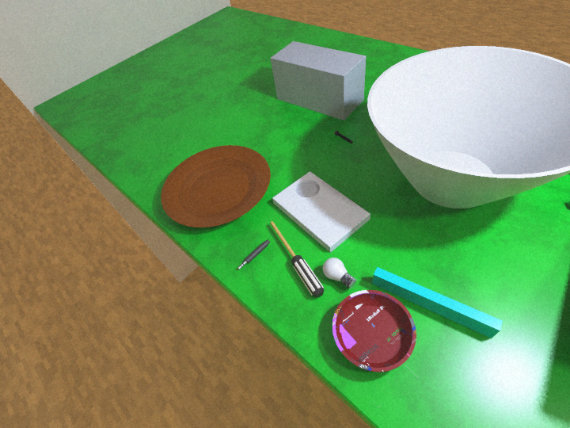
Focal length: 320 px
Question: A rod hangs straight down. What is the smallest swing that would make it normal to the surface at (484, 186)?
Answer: 66 deg

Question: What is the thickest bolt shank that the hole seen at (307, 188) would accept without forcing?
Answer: 36 millimeters

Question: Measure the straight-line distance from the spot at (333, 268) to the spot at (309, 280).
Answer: 32 millimeters

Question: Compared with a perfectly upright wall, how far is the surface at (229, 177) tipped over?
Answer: 90 deg

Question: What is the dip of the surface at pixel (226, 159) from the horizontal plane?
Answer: 24 deg

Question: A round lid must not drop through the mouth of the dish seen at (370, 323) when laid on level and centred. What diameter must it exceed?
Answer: 75 millimeters

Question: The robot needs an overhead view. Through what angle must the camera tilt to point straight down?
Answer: 39 deg

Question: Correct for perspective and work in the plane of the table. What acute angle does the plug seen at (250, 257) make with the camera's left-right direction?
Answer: 46 deg

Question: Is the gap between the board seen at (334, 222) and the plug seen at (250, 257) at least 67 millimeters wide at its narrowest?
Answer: no

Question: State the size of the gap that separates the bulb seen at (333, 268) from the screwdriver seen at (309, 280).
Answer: 10 millimeters

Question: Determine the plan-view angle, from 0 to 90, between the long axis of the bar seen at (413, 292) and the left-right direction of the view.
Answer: 32 deg

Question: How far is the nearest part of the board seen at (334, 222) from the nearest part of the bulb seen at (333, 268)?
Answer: 17 millimeters

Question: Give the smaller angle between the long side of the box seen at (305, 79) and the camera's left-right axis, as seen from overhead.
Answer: 38 deg

